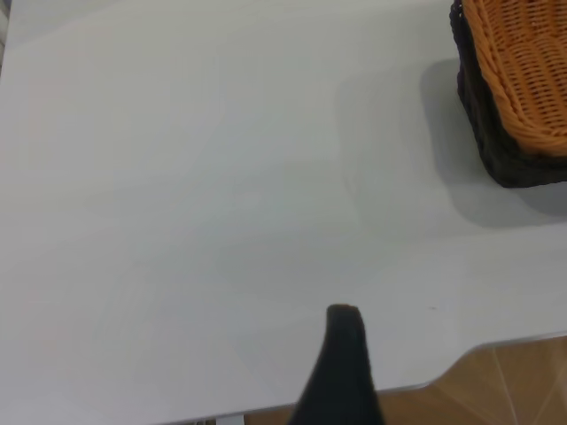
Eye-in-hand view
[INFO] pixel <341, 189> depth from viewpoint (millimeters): 534
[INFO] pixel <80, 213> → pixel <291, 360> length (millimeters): 257
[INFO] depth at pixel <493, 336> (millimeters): 463
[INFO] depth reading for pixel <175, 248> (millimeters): 518
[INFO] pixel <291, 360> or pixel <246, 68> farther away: pixel <246, 68>
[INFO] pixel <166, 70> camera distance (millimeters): 617
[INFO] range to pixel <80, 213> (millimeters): 542
